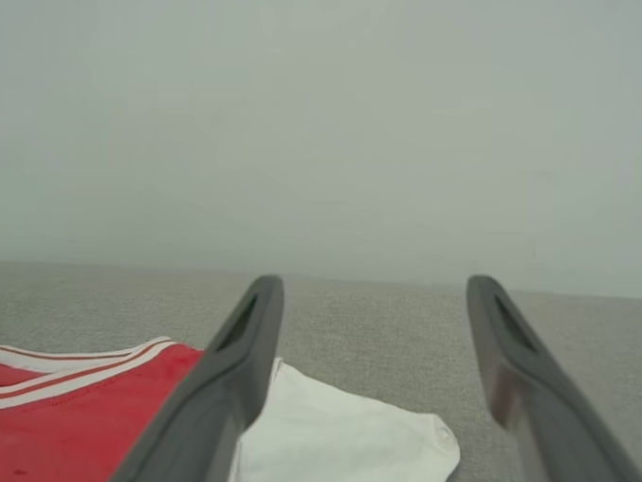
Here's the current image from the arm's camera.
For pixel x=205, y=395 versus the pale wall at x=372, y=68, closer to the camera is pixel x=205, y=395.
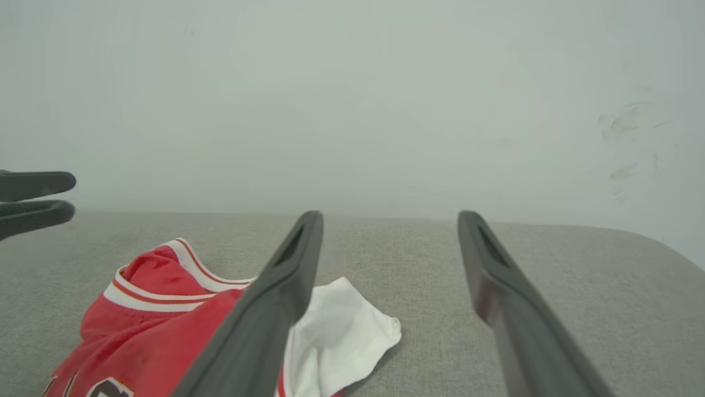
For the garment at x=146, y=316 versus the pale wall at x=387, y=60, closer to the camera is the garment.
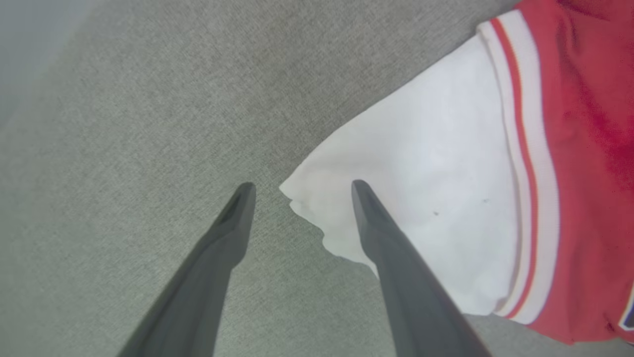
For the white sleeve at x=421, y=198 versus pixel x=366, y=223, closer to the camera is pixel x=366, y=223.
